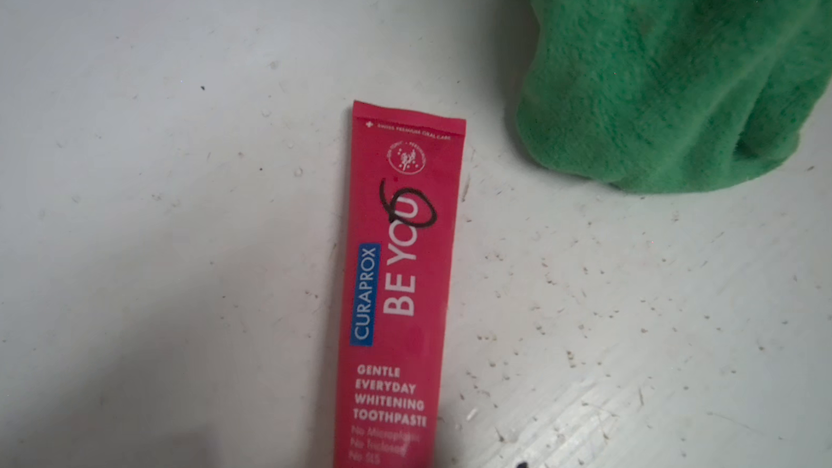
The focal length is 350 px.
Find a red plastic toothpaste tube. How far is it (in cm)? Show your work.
Position in the image: (395, 332)
Opposite edges: (339, 348), (442, 358)
Apparent span = sqrt((442 - 339)^2 + (358 - 348)^2) = 103 px
True span ≈ 3.4 cm
Depth = focal length * true span / apparent span = 350 * 3.4 / 103 = 11.6 cm
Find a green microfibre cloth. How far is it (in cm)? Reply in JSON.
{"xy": [680, 79], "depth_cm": 9.7}
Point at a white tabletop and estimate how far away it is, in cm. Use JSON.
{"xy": [88, 194], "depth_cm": 13.8}
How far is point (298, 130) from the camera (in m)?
0.140
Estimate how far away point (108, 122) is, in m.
0.144
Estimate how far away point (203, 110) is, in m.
0.143
